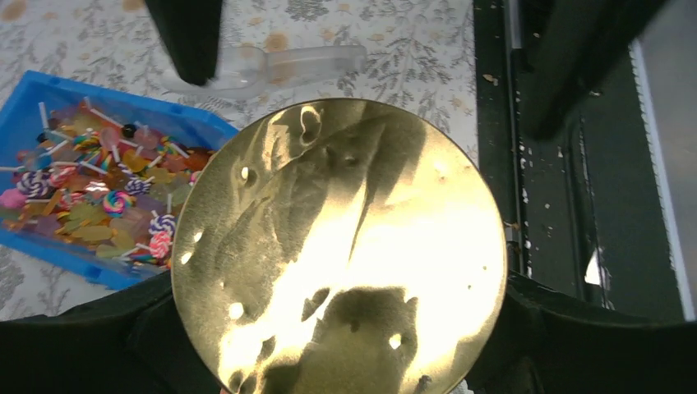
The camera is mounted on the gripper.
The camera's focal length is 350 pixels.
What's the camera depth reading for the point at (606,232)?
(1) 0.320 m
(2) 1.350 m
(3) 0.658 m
1

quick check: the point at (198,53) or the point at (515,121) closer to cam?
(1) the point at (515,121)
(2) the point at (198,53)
2

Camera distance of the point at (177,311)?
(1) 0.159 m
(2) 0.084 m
2

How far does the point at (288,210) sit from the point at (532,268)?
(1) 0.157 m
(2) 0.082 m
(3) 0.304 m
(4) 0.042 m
3

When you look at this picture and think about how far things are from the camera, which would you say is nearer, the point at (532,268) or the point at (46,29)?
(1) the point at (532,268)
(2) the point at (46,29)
1

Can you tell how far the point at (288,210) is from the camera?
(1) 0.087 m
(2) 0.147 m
1

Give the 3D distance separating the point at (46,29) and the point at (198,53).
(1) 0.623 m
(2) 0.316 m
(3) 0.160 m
1

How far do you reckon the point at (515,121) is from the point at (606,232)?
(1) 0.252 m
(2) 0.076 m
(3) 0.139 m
3

